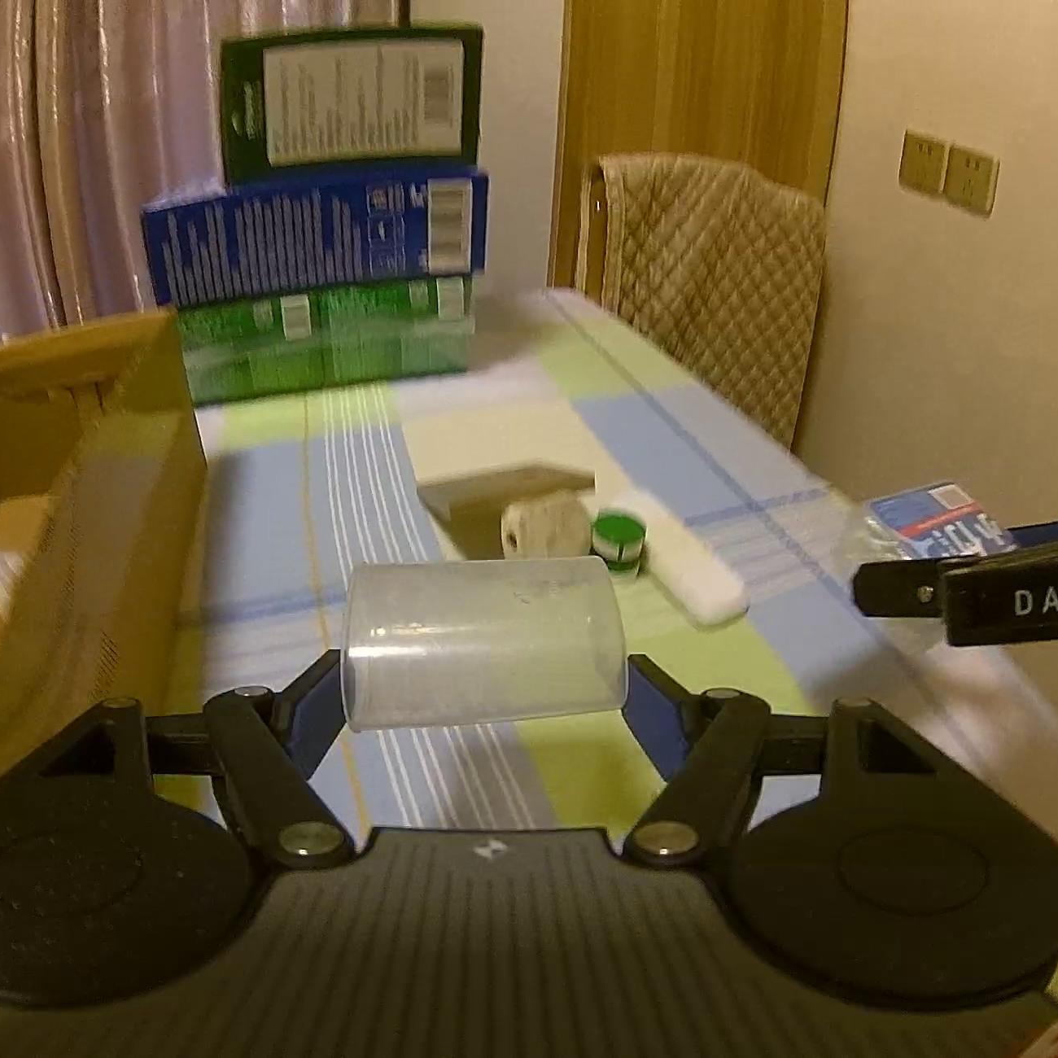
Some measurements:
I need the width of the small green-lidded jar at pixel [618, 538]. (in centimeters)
The small green-lidded jar at pixel [618, 538]: about 3.0 cm.
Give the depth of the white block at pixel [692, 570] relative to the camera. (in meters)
It's about 0.329 m away.
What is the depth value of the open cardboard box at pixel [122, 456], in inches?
Depth: 9.5 in.
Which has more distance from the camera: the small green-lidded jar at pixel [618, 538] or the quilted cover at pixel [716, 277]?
The quilted cover, it's more distant.
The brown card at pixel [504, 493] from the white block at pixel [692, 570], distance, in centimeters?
It comes to 11.4 cm.
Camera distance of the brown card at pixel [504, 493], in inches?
13.1 in.
